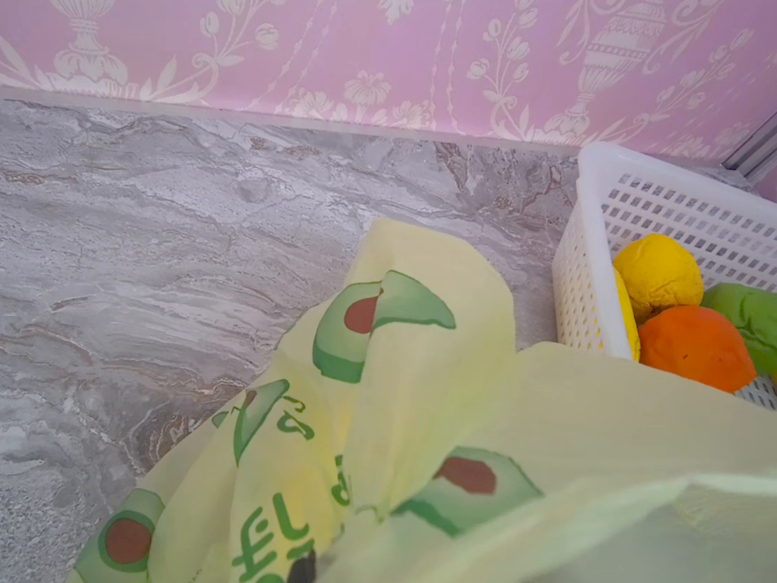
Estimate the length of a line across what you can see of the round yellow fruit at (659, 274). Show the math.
Physical size ~ 5.8 cm
Opposite edges: (644, 237), (672, 306)
Size in the image = sqrt((672 - 644)**2 + (306 - 237)**2) = 74 px
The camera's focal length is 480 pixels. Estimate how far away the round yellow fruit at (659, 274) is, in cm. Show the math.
Depth = focal length * physical size / size in the image = 480 * 5.8 / 74 = 37.6 cm
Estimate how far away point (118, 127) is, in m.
0.438
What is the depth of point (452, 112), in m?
0.565
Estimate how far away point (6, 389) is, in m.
0.290
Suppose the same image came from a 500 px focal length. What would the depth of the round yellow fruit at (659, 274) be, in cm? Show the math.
Depth = focal length * physical size / size in the image = 500 * 5.8 / 74 = 39.2 cm
